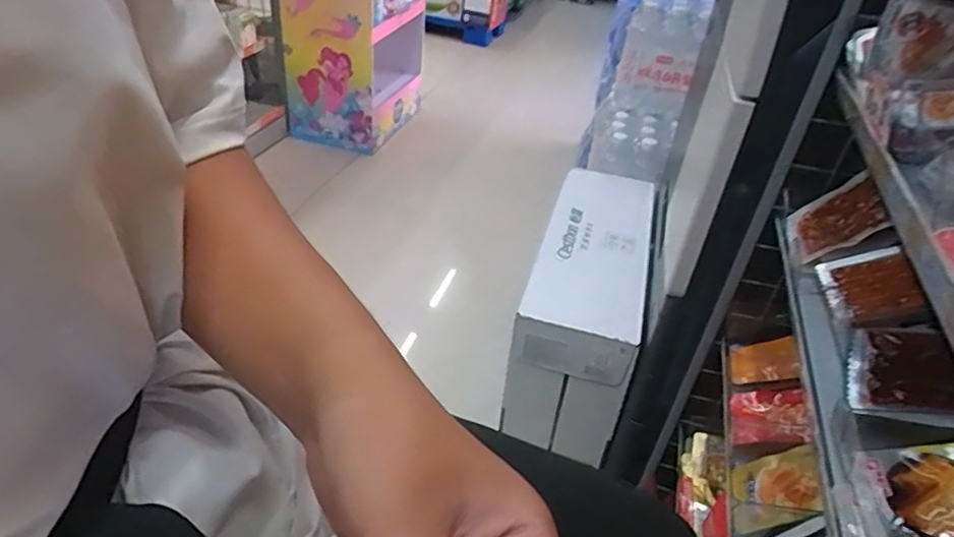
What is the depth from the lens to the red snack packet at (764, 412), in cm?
63.3
